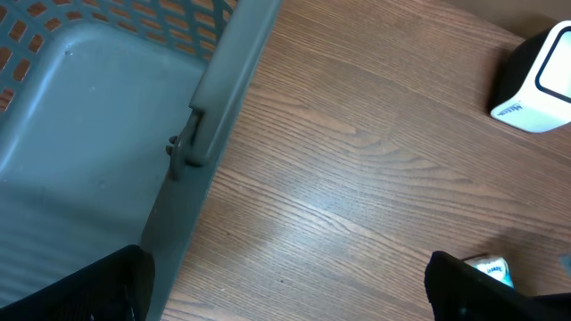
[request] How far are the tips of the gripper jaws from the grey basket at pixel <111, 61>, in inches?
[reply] 15.7
